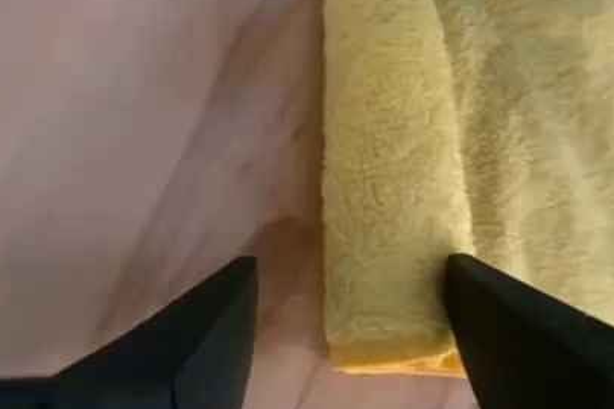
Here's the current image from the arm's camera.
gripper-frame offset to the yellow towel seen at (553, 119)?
You'd move 6.8 centimeters right, 2.3 centimeters up and 5.6 centimeters forward.
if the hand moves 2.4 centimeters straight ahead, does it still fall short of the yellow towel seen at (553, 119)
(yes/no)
yes
